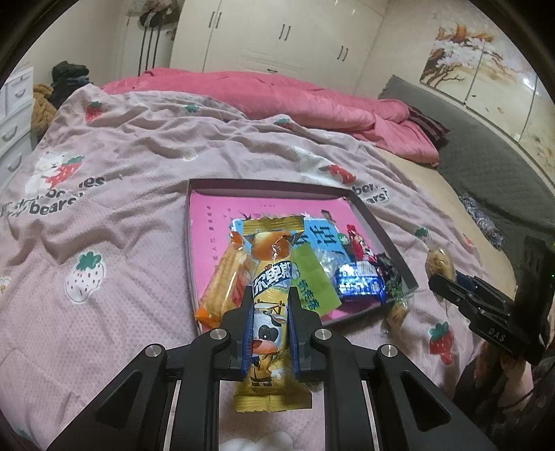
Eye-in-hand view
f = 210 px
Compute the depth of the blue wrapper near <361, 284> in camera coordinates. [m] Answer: 0.232 meters.
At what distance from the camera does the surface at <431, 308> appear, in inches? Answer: 10.0 inches.
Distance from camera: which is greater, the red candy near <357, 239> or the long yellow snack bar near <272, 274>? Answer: The red candy.
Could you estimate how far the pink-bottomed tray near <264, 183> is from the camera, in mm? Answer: 330 millimeters.
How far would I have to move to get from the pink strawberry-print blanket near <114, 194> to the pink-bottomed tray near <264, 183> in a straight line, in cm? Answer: 22.9 centimeters.
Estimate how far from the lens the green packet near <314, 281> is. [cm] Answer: 21.9 centimeters.
